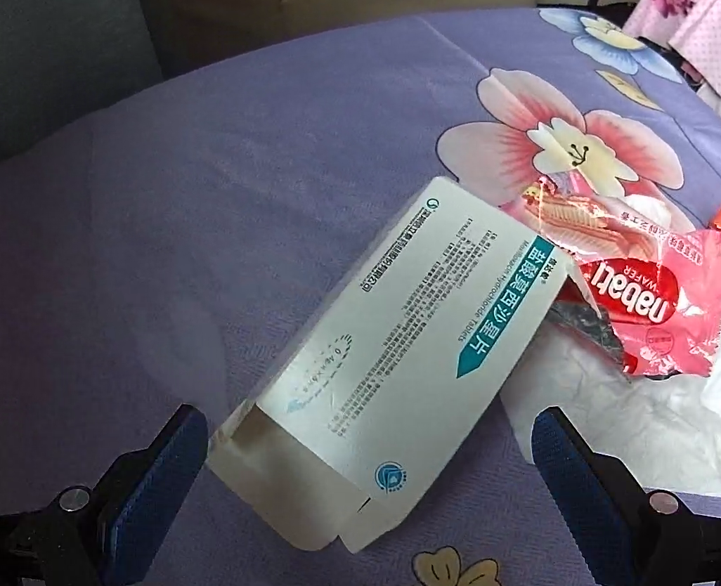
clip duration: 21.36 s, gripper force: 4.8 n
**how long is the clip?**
the clip is 21.36 s long.

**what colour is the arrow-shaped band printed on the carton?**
the band is teal.

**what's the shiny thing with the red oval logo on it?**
it's a nabati wafer wrapper.

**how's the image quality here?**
a bit soft and grainy

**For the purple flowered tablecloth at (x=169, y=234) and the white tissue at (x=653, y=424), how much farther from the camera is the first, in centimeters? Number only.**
4.5

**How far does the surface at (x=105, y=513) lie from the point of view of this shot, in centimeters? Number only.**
6.3

